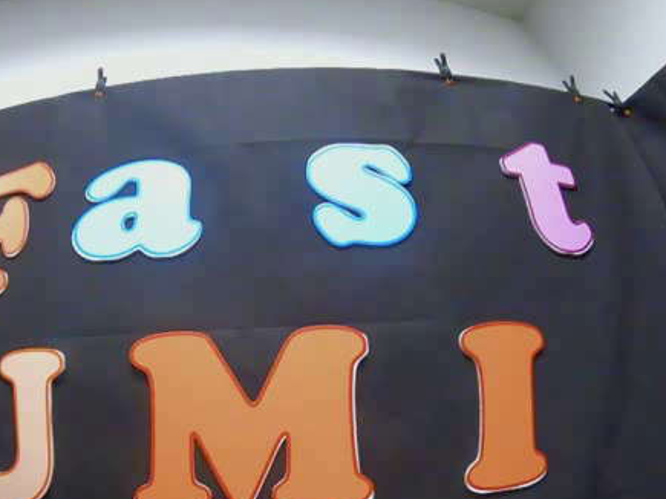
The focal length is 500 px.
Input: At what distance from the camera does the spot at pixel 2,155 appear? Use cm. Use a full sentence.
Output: Seen from the camera, the spot at pixel 2,155 lies at a depth of 82.5 centimeters.
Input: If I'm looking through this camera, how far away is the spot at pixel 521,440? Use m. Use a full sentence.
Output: Along the camera's viewing axis, the spot at pixel 521,440 is 0.685 meters out.
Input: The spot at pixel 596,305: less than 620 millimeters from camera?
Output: No.
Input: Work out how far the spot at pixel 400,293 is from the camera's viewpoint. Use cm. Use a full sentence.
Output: Along the camera's viewing axis, the spot at pixel 400,293 is 76.0 centimeters out.
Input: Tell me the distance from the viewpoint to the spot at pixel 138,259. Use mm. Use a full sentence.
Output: The estimated depth of the spot at pixel 138,259 from the camera is 746 millimeters.
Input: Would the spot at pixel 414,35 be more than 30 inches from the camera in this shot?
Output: Yes.
